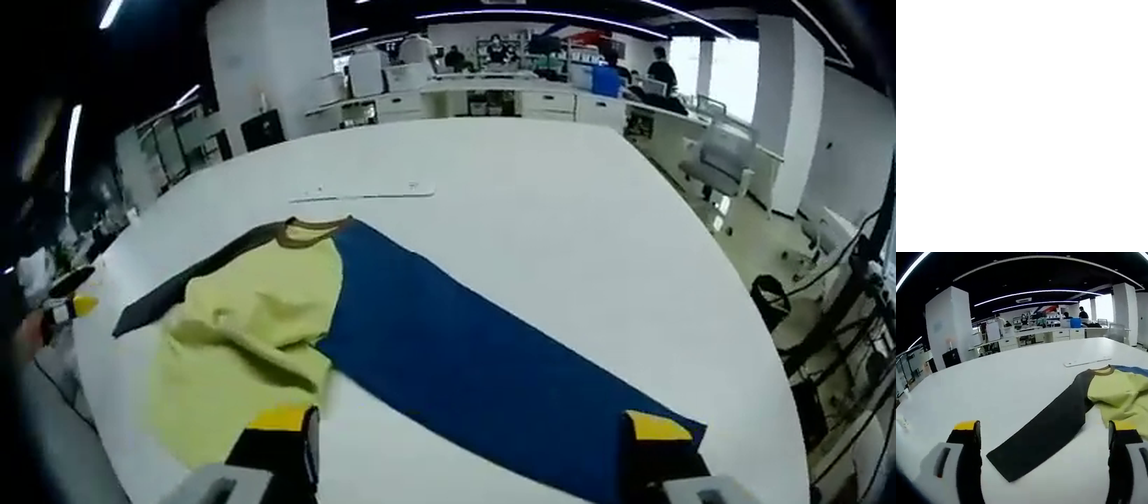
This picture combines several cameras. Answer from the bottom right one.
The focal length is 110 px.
What depth would a depth sensor at the camera report for the dark grey sleeve at 1043,435 in inches? A rough figure will do. Just the number. 8
From this vantage point, how far off is the surface at 1115,293 in inches? A rough figure will do. Just the number. 86
Is the surface at 1027,354 in excess of 60 inches from the lens? Reply YES or NO. NO
Which one is deeper in the image, the surface at 1030,392 or the surface at 1048,344? surface at 1048,344
From where the camera stands, is the surface at 1101,430 or the surface at 1008,433 closer? surface at 1101,430
need distance the dark grey sleeve at 1043,435 to the surface at 1048,344
(in inches) A rough figure will do. Just the number. 34
How far is the surface at 1101,430 from the surface at 1027,354 in inches? A rough figure will do. Just the number. 27
